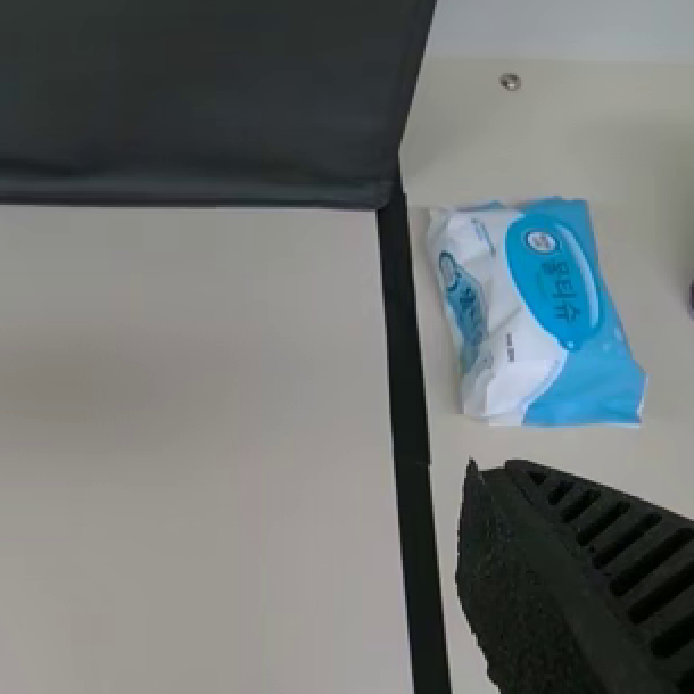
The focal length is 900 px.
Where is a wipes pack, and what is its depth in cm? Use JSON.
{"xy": [531, 317], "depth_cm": 44.1}
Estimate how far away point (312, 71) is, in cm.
45.1
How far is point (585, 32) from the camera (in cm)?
57.6
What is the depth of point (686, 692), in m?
0.075
